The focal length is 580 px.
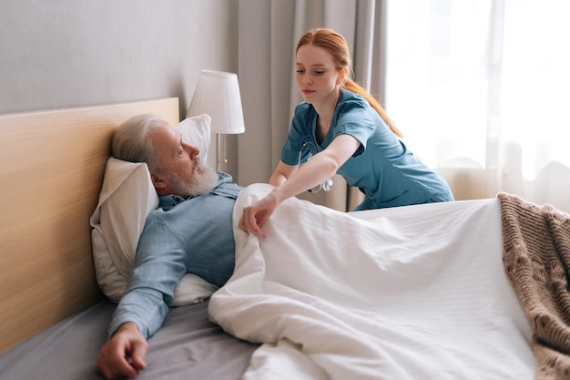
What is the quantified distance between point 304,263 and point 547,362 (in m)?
0.57

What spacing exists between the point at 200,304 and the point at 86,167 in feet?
1.54

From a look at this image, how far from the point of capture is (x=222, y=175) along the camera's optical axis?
6.28ft

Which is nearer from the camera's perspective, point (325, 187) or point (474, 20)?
point (325, 187)

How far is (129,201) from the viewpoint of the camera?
59.8 inches

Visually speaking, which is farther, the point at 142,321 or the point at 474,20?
the point at 474,20

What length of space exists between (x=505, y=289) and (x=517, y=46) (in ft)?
5.89

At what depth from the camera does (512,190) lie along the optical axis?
2.84m

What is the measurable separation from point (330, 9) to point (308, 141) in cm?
106

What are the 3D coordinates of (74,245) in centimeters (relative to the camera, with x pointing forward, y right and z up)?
(147, -53, -14)

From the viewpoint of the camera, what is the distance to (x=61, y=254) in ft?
4.64

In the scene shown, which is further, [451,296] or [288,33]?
[288,33]

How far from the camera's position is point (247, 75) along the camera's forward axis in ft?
10.1

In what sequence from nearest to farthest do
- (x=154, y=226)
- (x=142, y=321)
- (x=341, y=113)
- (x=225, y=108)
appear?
1. (x=142, y=321)
2. (x=154, y=226)
3. (x=341, y=113)
4. (x=225, y=108)

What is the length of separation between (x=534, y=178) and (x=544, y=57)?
0.57 meters

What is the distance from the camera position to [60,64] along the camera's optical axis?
1495 mm

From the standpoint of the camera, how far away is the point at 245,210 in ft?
4.87

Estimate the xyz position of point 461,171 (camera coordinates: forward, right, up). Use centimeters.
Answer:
(293, 89, 9)

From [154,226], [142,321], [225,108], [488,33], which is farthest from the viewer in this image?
[488,33]

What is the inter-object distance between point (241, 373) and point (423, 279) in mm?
529

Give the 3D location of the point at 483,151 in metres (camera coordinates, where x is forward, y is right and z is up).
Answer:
(2.89, 0.99, 0.19)

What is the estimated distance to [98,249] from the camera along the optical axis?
5.00 feet

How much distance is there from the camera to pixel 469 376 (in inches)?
40.0
